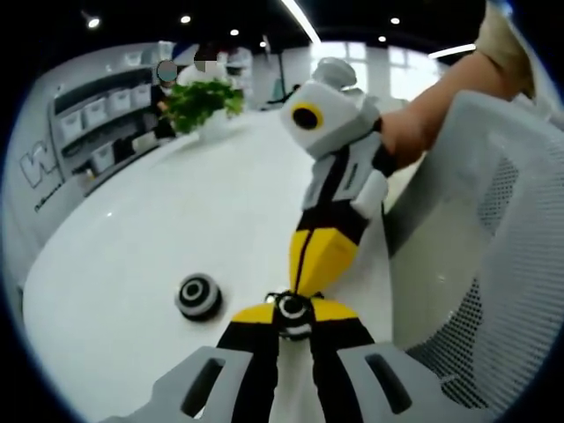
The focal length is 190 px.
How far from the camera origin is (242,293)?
15.3 centimetres

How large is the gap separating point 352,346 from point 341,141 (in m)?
0.145

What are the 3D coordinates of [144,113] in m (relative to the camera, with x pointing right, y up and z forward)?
(-2.015, 1.436, 1.715)

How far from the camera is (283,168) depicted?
14.15 inches

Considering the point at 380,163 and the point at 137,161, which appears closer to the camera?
the point at 380,163

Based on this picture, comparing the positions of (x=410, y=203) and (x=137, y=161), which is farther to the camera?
(x=137, y=161)

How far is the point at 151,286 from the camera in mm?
157

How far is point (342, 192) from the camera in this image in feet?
0.396

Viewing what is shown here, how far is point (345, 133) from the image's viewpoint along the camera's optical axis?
0.135 meters

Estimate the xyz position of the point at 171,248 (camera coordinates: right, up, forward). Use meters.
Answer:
(-0.152, -0.041, 0.206)

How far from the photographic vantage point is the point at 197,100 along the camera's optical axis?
54.8cm

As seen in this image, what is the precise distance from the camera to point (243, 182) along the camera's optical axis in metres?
0.327

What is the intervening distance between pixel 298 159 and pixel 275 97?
1.755 meters

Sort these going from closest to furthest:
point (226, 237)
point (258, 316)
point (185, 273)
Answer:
point (258, 316) → point (185, 273) → point (226, 237)

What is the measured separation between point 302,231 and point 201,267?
11.8 centimetres

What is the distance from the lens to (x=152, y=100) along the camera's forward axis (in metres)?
1.413

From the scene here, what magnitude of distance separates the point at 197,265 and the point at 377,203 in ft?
0.595
